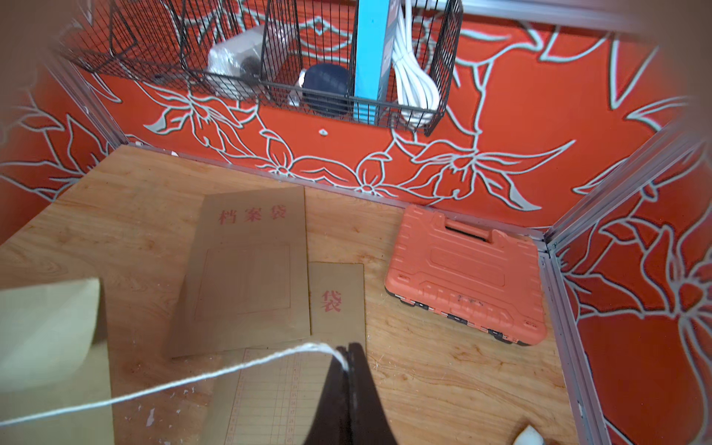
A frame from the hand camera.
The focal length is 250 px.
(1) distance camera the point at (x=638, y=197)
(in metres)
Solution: 0.441 metres
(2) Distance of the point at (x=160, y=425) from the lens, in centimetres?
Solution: 35.9 centimetres
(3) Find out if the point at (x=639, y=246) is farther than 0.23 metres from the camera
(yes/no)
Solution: yes
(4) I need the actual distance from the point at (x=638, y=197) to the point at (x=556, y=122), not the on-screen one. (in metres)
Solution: 0.198 metres
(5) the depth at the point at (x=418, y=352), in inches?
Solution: 16.8 inches
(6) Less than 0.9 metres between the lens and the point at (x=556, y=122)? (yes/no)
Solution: yes
